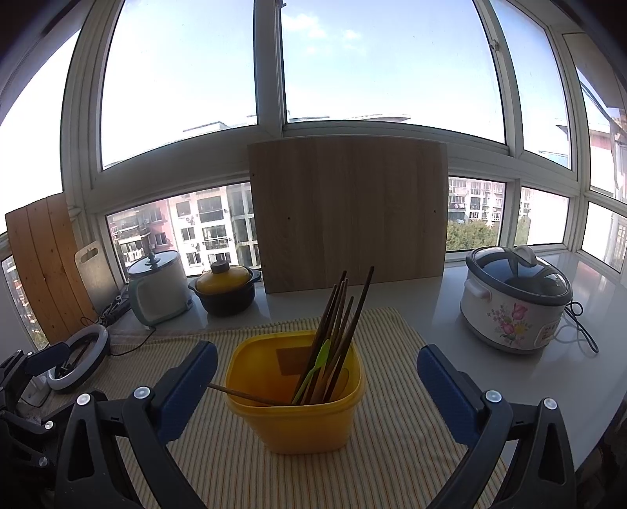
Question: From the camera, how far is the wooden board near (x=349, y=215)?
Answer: About 60.8 centimeters

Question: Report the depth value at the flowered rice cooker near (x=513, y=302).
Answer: About 31.0 centimeters

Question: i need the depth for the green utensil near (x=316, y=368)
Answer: About 26.9 centimeters

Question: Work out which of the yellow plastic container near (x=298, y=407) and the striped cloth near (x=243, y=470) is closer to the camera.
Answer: The yellow plastic container

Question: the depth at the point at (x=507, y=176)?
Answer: About 62.3 centimeters

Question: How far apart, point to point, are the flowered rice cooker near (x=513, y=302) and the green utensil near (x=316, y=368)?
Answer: About 35.0 centimeters

